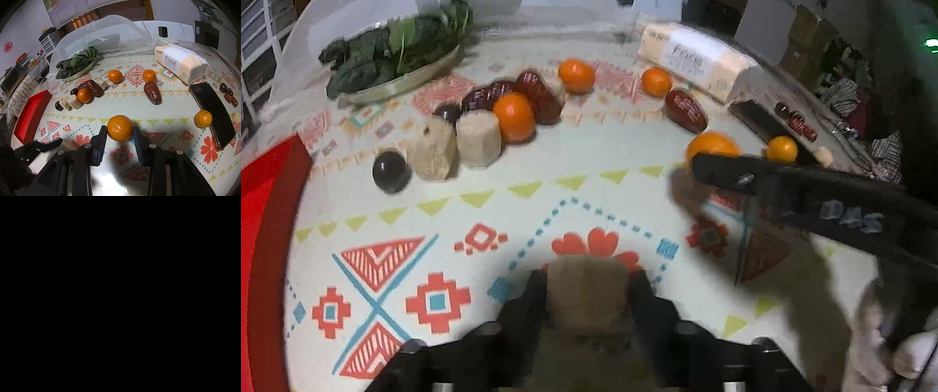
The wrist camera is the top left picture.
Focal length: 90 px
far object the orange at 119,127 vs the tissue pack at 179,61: the tissue pack
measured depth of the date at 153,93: 16 cm
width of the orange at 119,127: 3 cm
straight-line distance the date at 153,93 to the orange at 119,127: 9 cm
